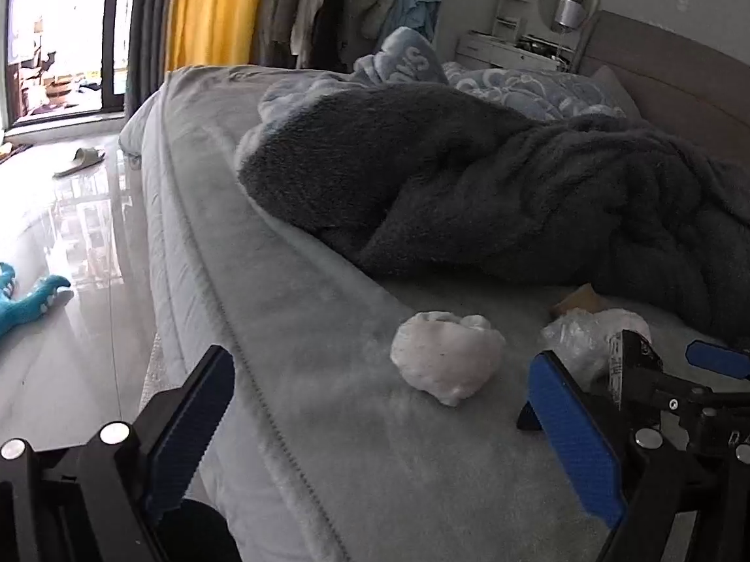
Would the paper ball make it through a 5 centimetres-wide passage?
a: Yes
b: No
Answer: b: No
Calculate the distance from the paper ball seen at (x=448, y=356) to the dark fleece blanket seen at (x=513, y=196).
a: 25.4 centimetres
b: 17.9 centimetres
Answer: b: 17.9 centimetres
